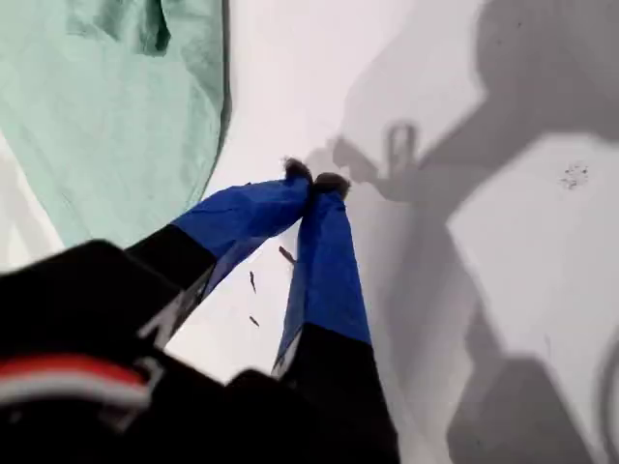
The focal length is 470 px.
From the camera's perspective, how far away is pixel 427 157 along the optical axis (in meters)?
0.17

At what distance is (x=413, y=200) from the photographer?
0.18 m

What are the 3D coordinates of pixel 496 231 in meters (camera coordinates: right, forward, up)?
(0.064, 0.161, 0.000)

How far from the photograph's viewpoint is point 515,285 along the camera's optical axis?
0.16 metres

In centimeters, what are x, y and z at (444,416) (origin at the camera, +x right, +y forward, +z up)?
(5.3, 18.5, -7.1)

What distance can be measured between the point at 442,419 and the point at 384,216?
0.270 feet

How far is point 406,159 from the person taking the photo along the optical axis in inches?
6.93

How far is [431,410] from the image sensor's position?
18.8cm

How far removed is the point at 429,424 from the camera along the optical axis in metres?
0.19

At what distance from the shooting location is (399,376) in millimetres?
194

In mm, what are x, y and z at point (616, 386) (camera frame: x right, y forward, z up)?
(97, 149, -48)

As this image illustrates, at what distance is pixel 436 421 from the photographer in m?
0.19

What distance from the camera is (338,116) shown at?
7.52 inches
